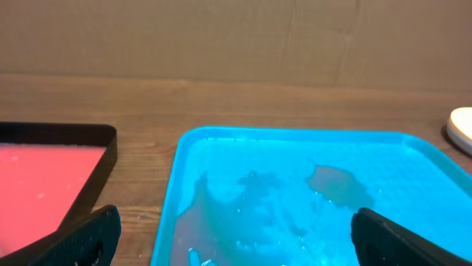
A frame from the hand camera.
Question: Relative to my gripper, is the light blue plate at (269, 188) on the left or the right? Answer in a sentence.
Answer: In the photo, the light blue plate at (269, 188) is found to the right of the gripper.

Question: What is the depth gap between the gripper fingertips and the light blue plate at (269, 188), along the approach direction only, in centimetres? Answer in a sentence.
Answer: The remaining forward travel before the fingers are even with the light blue plate at (269, 188) is 18 centimetres.

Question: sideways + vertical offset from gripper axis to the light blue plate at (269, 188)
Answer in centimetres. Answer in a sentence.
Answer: In the gripper's frame, pointing the fingers straight at the light blue plate at (269, 188) calls for a shift of 4 centimetres right and 13 centimetres down.

